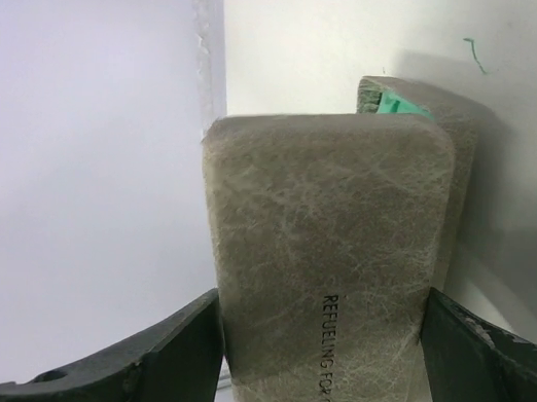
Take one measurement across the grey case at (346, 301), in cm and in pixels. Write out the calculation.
True size ≈ 6.1 cm
Edge pixels: (220, 303), (425, 300)
Size in pixels = sqrt((425 - 220)^2 + (303 - 300)^2) = 205 px
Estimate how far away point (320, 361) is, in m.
0.125
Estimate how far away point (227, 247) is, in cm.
10.1
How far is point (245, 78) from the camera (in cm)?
39.7
